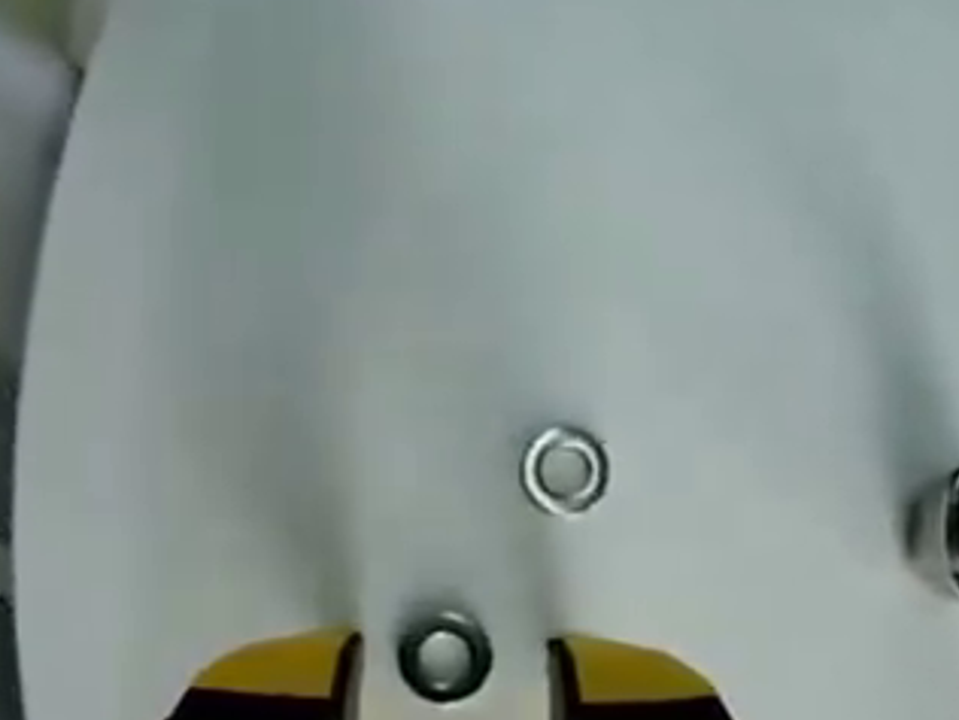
Judging by the image, how wide do you think the small metal washer @ (575, 445) is?
=> ~0.018 m.
From the camera, how far is the small metal washer @ (575, 445)?
=> ~0.134 m.
